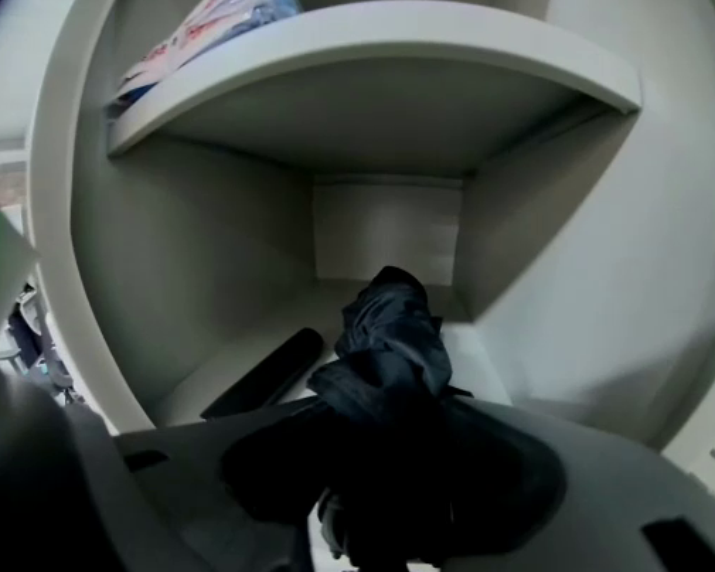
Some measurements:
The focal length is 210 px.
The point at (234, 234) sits 22.2 centimetres from the camera.
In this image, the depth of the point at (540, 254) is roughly 11.3 centimetres.
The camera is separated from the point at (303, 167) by 31.0 centimetres.
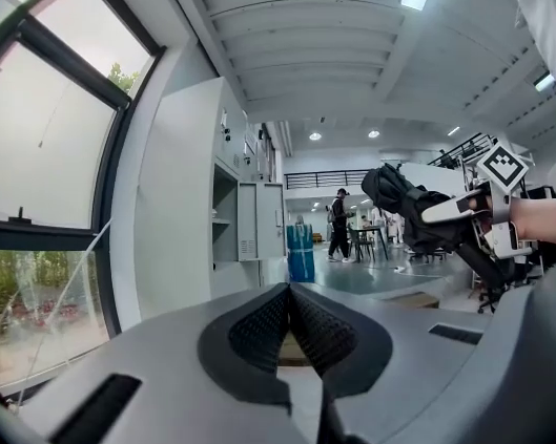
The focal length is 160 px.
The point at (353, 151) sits 353.7 centimetres from the camera.
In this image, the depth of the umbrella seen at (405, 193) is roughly 22.2 centimetres.
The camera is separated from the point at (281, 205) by 86.6 centimetres.
